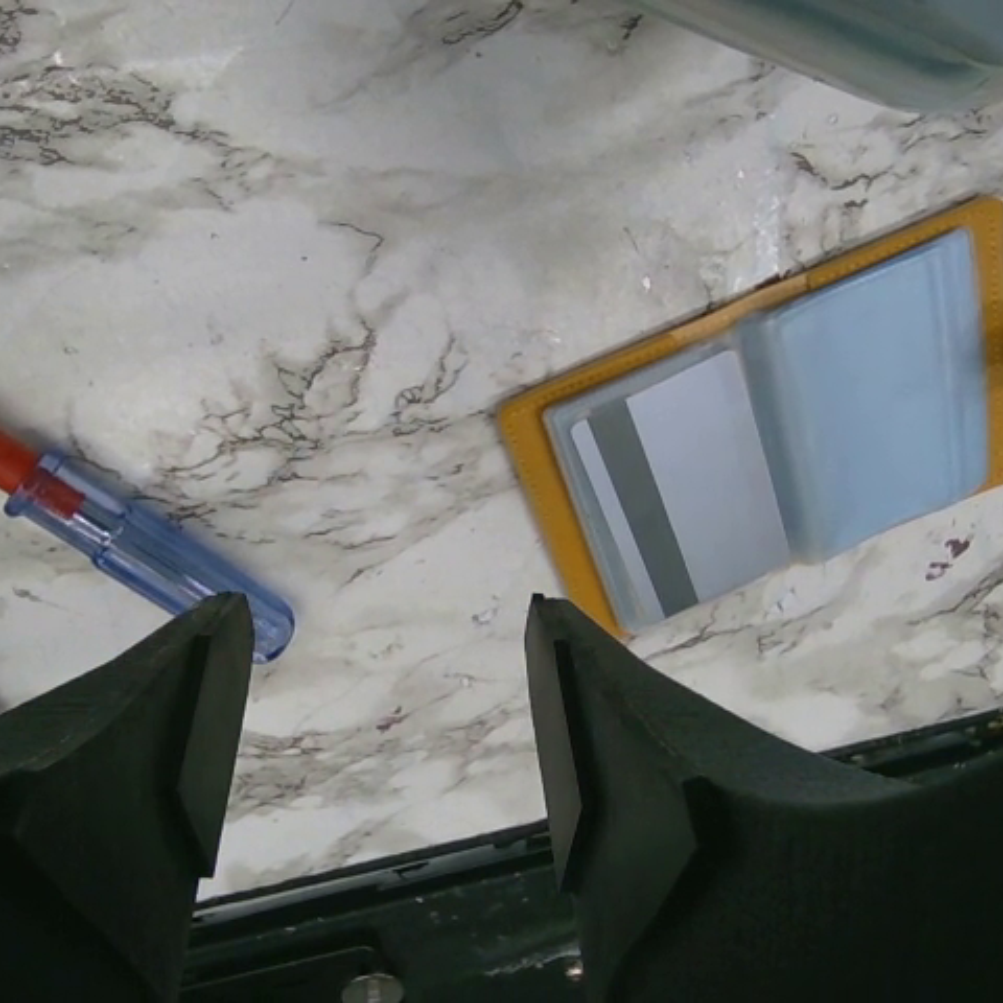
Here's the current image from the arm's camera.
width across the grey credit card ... 6 centimetres
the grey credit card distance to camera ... 26 centimetres
